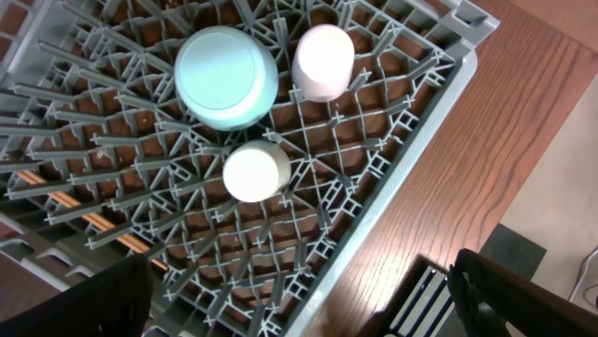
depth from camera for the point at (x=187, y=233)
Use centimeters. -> 41.9 centimeters
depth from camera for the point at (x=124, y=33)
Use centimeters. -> 40.8 centimeters
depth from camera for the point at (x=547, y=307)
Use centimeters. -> 6.0 centimeters
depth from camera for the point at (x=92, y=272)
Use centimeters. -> 37.3 centimeters
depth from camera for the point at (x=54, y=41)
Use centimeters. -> 39.9 centimeters
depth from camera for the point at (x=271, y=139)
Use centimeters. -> 39.0 centimeters
